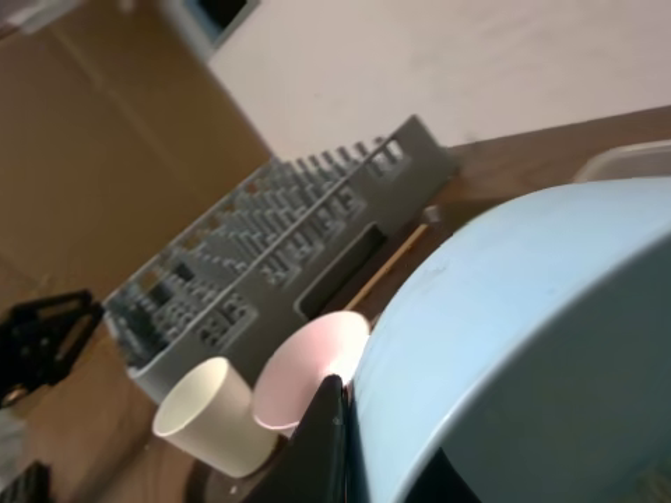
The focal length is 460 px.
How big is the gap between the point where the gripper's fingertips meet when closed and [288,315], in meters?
0.432

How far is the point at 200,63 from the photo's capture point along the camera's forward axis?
1099mm

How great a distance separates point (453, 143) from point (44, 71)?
84.9cm

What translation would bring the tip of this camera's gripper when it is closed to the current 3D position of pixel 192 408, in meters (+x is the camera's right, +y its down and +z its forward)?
(-0.125, 0.098, 0.294)

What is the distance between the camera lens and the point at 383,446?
0.216 feet

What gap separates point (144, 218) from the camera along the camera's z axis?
3.495 feet

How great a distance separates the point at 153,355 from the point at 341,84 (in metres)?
0.537

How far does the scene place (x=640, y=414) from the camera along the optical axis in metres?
0.124

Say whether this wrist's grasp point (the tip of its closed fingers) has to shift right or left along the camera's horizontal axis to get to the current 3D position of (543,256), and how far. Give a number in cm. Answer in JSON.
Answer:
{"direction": "right", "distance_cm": 2.8}

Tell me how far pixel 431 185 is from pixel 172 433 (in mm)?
431

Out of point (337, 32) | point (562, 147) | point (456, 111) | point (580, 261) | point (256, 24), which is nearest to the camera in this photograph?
point (580, 261)

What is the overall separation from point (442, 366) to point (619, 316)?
0.263 ft

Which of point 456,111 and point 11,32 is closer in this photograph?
point 456,111

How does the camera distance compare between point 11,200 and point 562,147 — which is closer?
point 562,147

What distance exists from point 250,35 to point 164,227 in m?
0.475

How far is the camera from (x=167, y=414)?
1.278ft

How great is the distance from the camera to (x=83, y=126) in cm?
99.6

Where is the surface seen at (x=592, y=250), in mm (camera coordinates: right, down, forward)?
(35, 0, 60)

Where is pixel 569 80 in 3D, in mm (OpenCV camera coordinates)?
(268, -196, 501)

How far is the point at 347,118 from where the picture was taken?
33.86 inches

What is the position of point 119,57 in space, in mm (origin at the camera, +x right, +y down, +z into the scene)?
(-476, -429, 1020)

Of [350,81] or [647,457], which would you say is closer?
[647,457]

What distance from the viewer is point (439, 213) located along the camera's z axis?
1.790 feet

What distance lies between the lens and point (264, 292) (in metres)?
0.510

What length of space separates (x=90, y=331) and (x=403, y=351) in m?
0.496

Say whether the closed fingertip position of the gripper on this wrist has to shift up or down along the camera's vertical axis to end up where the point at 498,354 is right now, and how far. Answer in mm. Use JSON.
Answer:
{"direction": "up", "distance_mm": 21}

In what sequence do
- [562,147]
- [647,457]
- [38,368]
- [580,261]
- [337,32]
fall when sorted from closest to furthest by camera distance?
[580,261]
[647,457]
[38,368]
[562,147]
[337,32]
